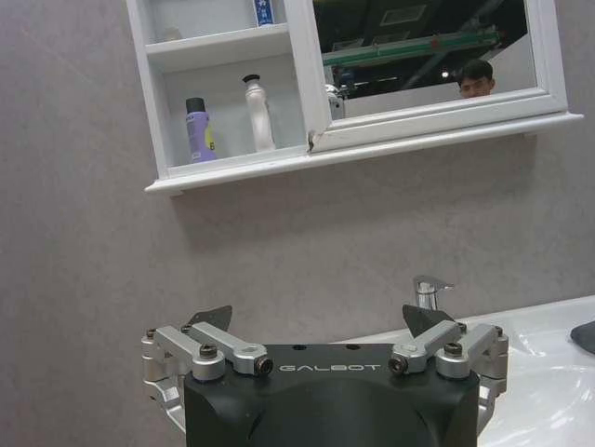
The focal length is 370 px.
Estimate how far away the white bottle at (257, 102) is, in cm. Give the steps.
Real span ≈ 14.4 cm
Opposite edges: (252, 74), (266, 150)
Apparent span = √((266 − 252)² + (150 − 74)²) = 77 px
Distance from the camera = focal length × real span ÷ apparent span = 370 × 14.4 ÷ 77 = 69.2 cm
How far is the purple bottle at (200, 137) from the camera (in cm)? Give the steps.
Real span ≈ 11.5 cm
Opposite edges: (195, 98), (204, 161)
Apparent span = √((204 − 195)² + (161 − 98)²) = 64 px
Distance from the camera = focal length × real span ÷ apparent span = 370 × 11.5 ÷ 64 = 66.5 cm
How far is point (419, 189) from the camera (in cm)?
76.7
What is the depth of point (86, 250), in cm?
75.8
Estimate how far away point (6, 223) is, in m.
0.752
